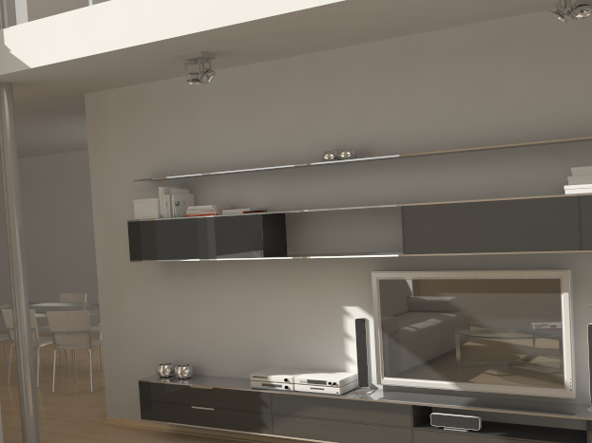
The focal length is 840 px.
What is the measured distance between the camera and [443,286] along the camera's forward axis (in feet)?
17.0

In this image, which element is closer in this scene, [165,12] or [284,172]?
[165,12]

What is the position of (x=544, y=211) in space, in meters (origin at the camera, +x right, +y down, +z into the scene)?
(1.34, -0.05, 4.63)

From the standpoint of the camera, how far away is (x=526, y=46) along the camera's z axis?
495 cm

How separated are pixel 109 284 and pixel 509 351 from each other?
3.29 metres

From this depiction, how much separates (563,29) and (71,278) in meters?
9.10

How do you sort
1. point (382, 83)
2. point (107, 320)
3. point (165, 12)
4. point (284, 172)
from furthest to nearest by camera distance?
point (107, 320) > point (284, 172) > point (382, 83) > point (165, 12)

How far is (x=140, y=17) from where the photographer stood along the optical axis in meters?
5.01

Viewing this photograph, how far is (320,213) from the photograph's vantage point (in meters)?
5.70

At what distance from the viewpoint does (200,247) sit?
586cm

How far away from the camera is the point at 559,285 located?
15.8ft

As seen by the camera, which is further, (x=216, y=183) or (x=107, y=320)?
(x=107, y=320)

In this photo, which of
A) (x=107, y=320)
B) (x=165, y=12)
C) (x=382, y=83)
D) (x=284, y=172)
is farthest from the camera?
(x=107, y=320)

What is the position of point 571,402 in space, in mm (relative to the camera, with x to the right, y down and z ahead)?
(1582, 1045, 4887)

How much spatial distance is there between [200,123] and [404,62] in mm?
1641

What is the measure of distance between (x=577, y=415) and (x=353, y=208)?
1.74 meters

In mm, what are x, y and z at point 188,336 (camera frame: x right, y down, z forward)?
(-816, 873, 6337)

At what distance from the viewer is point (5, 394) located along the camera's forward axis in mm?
8200

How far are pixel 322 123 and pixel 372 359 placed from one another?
1.60 m

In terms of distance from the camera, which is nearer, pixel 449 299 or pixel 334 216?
pixel 449 299

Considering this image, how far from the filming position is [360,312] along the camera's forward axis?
5568mm

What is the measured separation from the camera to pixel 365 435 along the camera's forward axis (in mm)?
5247

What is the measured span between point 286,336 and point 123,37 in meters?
2.29
